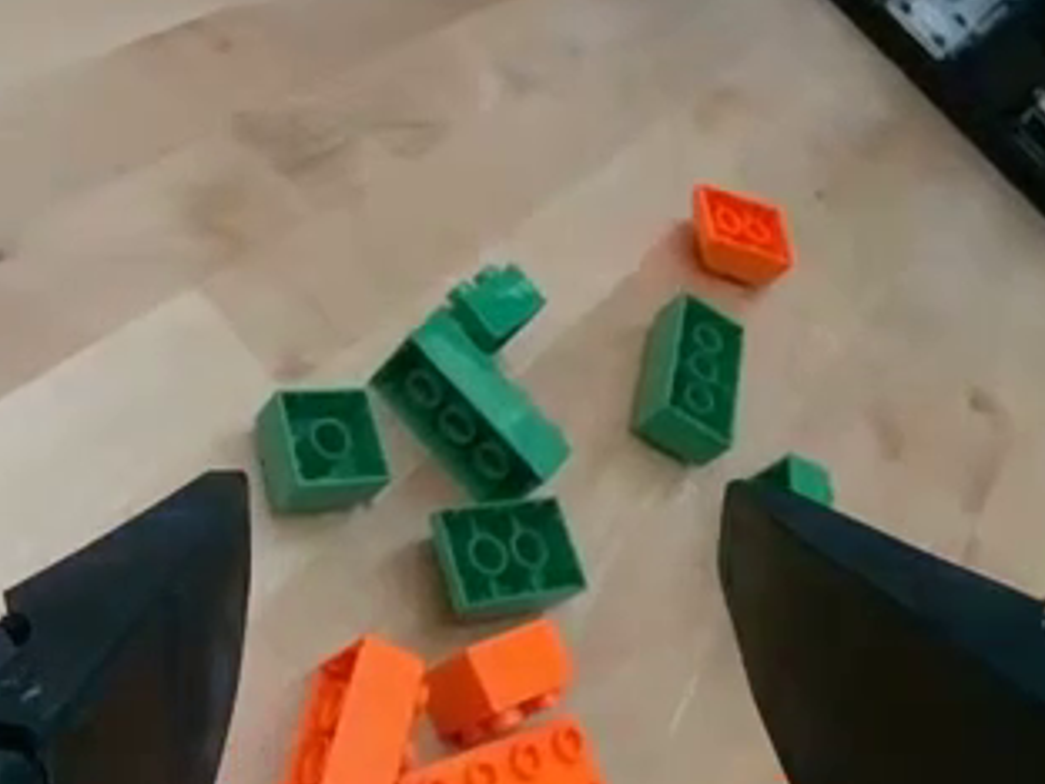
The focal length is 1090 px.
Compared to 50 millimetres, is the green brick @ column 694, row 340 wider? no
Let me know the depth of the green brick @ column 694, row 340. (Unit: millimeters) 435
